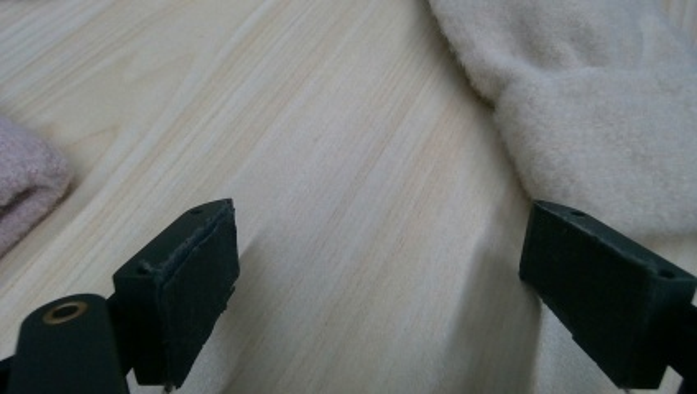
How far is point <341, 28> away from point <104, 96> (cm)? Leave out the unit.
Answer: 9.6
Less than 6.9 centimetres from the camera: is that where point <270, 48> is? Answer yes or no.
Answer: no
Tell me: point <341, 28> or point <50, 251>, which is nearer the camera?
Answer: point <50, 251>
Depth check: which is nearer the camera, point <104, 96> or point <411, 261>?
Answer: point <411, 261>
